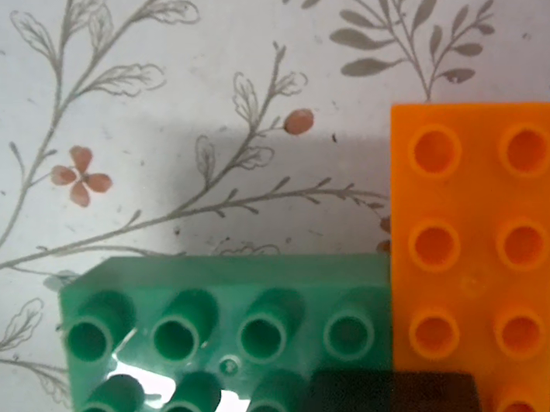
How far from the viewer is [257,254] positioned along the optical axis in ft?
0.473

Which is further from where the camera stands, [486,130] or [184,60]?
[184,60]

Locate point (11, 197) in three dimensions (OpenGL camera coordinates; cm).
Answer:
(-6.6, 0.2, -15.5)

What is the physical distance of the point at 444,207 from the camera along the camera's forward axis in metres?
0.093

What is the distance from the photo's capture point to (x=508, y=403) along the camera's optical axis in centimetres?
9.5

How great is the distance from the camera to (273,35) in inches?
5.19

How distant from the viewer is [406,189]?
94 millimetres

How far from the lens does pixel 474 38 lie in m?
0.121

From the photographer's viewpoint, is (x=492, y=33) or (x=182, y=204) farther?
(x=182, y=204)

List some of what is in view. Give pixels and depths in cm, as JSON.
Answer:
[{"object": "orange brick", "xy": [479, 246], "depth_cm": 9.3}, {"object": "dark green brick", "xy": [199, 351], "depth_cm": 11.7}]

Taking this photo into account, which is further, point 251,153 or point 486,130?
point 251,153

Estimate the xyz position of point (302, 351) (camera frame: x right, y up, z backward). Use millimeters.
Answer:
(7, -28, -110)

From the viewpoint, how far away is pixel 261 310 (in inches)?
4.20

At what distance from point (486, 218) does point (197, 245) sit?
0.266 feet

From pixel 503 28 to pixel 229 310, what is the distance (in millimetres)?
89

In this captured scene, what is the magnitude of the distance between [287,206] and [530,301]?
0.221 ft

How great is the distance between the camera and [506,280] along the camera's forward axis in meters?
0.093
